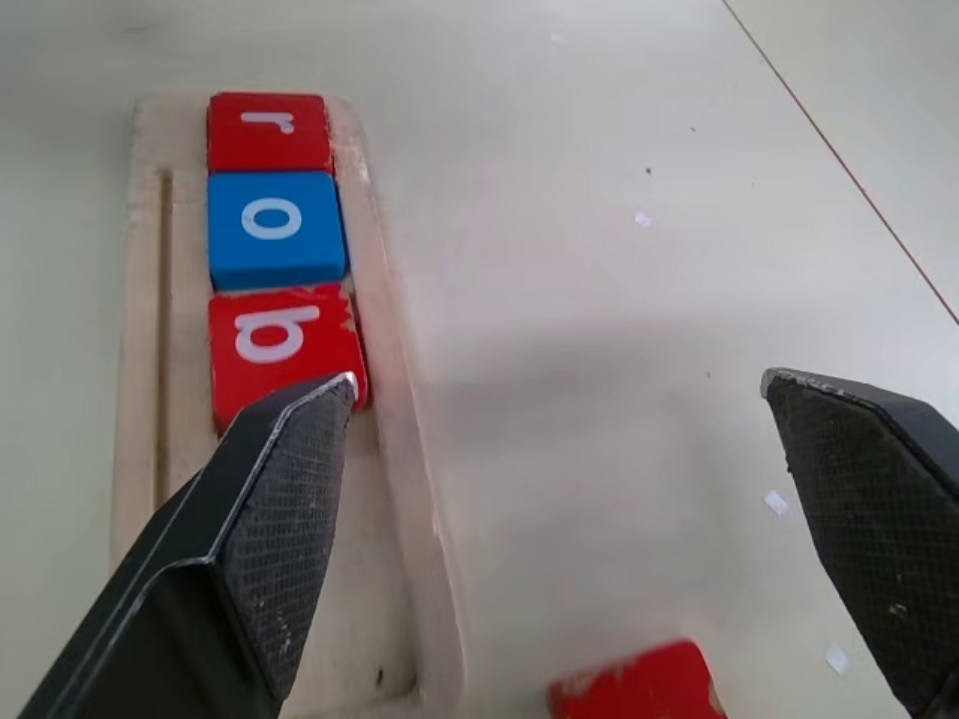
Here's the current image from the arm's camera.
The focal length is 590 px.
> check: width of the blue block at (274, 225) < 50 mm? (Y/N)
Y
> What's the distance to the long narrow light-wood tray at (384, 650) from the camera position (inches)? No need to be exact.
4 in
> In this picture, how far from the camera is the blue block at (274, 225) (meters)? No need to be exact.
0.14 m
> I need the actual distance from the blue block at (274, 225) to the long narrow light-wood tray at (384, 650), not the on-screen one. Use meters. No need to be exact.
0.10 m
